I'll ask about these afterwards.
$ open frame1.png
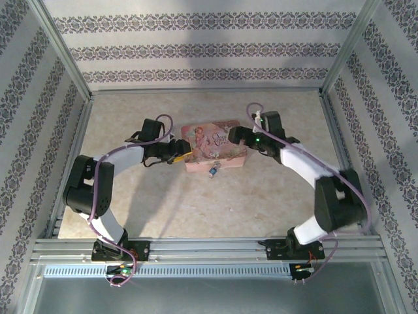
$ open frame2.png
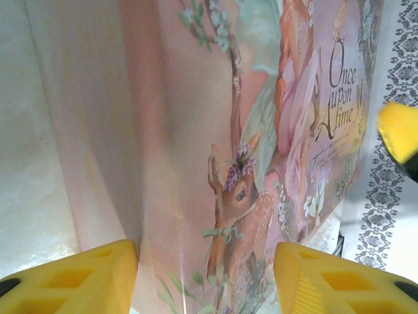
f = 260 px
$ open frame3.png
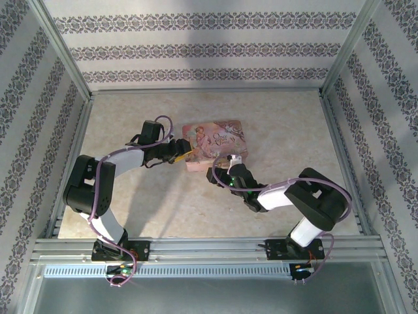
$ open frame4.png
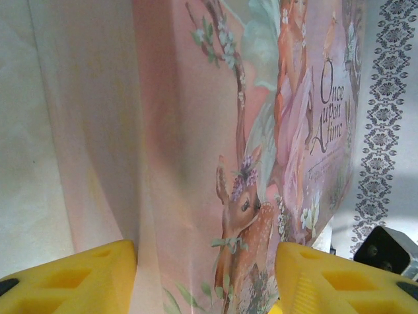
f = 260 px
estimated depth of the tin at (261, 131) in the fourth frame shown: 9.4 cm
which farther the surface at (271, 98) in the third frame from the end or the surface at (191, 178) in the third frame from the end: the surface at (271, 98) in the third frame from the end
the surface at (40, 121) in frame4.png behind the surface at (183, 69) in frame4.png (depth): 5.0 cm
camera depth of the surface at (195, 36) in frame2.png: 6.5 cm
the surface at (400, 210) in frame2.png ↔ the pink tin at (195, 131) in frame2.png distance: 74.2 cm
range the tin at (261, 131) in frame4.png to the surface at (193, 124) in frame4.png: 3.4 cm
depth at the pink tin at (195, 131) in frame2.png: 7.1 cm
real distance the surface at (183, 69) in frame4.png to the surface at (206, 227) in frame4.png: 4.5 cm
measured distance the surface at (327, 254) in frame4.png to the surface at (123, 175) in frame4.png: 6.9 cm
